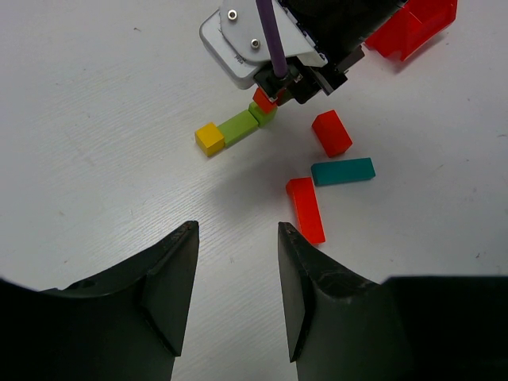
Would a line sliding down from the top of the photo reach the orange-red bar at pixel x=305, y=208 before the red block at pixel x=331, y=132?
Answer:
no
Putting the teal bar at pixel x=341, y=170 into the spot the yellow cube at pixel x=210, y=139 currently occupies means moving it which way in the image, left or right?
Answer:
left
